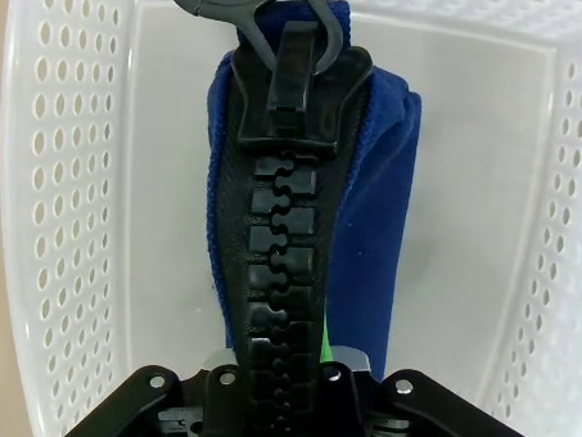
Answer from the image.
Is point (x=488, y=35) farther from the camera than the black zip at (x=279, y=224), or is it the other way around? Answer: Point (x=488, y=35)
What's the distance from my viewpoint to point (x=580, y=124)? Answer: 0.164 metres
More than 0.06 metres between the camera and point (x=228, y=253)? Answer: Yes
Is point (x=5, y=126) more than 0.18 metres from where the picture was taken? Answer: No
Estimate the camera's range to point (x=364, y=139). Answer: 0.104 metres
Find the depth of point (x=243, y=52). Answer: 0.100 metres
